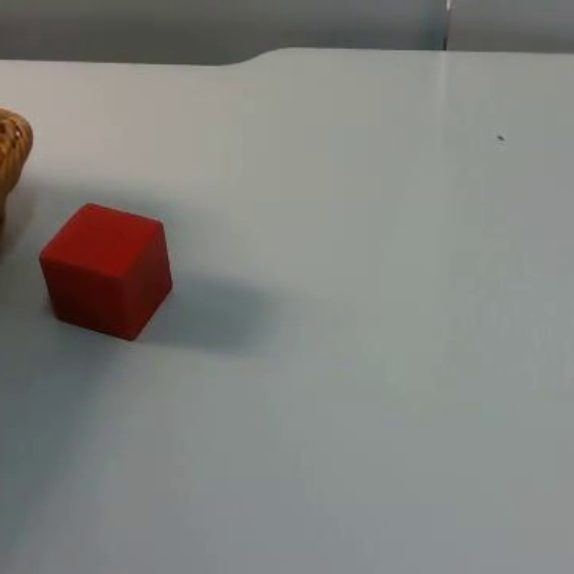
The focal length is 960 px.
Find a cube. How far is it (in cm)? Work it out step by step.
Position in the image: (104, 263)
Endpoints: (42, 254), (170, 286)
Size in pixels = √((170 − 42)² + (286 − 254)²) = 132 px
True size ≈ 7.3 cm
Depth = focal length × true size ÷ size in pixels = 960 × 7.3 ÷ 132 = 53.1 cm
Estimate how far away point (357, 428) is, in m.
0.49
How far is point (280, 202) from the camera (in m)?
0.62
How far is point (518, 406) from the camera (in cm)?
50.3
